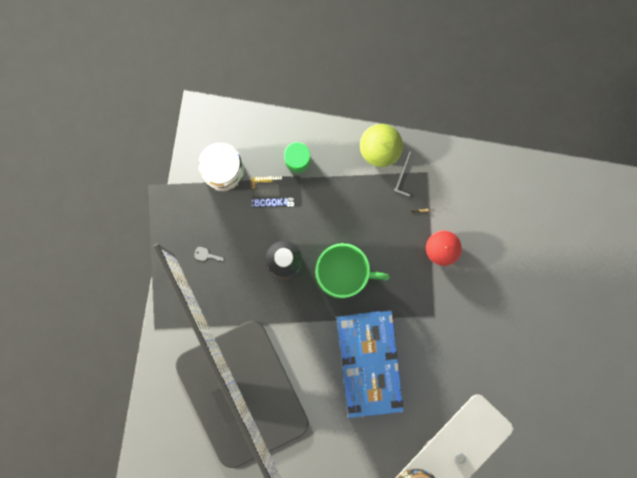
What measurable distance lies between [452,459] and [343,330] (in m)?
0.30

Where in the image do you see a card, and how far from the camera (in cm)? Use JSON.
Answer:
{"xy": [276, 191], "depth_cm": 299.6}

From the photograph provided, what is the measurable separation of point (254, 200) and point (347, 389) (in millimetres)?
372

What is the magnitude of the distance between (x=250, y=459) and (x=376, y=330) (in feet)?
1.04

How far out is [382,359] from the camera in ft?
9.57

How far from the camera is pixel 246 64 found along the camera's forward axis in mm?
3776

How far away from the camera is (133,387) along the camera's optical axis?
9.763 feet

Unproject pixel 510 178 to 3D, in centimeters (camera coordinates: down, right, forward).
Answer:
(-10.6, 33.7, 300.4)

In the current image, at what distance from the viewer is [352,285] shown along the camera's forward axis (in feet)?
9.79

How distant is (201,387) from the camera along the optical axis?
2.96 metres

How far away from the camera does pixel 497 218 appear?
9.840 ft

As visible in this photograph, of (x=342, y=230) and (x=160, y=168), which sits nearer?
(x=342, y=230)

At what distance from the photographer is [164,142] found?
12.350ft

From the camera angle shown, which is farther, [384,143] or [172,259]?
[384,143]

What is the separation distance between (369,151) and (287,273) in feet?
0.86

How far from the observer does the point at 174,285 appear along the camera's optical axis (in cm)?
254.1

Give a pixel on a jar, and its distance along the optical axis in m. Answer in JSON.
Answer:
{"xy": [221, 166], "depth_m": 2.870}

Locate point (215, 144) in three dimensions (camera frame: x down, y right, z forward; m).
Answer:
(-0.158, -0.174, 2.873)

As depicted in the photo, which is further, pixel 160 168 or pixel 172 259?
pixel 160 168
